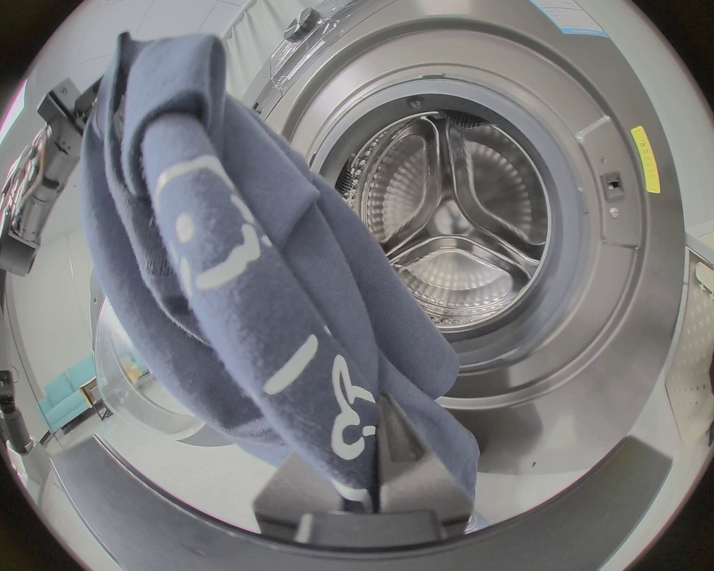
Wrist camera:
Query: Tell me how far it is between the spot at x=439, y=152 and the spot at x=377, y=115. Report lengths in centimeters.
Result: 28.7
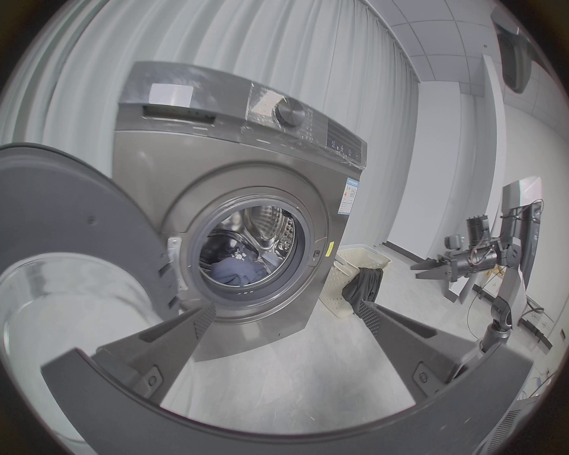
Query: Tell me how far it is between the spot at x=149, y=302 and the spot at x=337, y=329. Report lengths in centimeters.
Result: 86.6
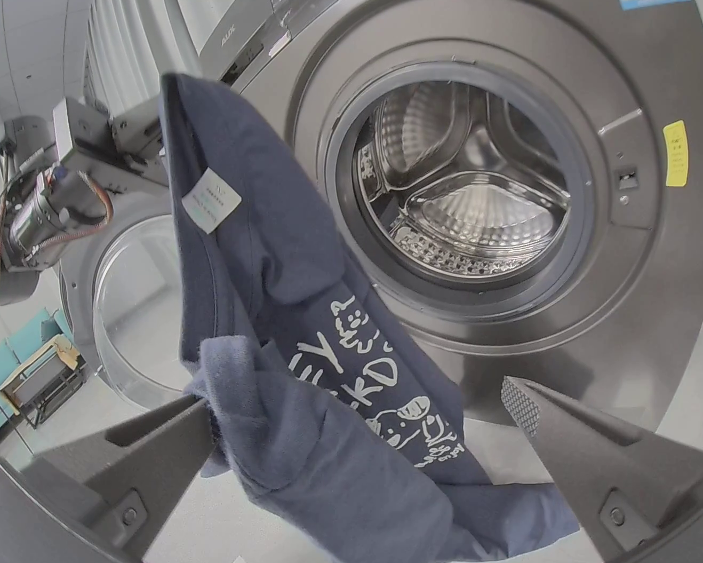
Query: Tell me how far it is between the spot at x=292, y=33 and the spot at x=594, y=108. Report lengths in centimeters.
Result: 32.6
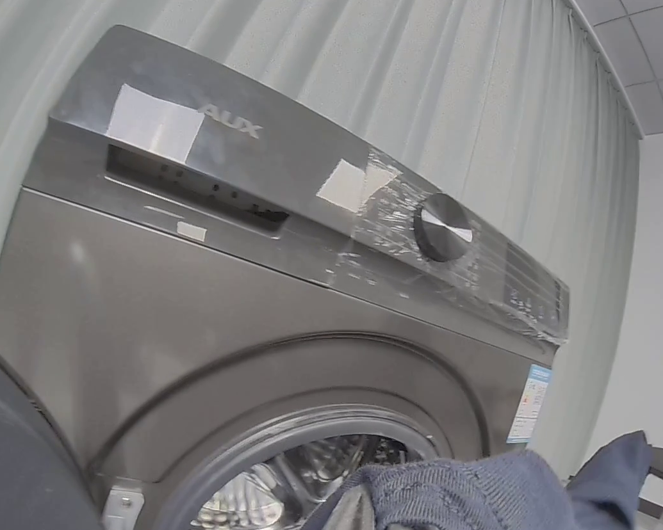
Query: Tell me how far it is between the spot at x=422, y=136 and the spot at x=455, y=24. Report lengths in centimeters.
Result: 54.6
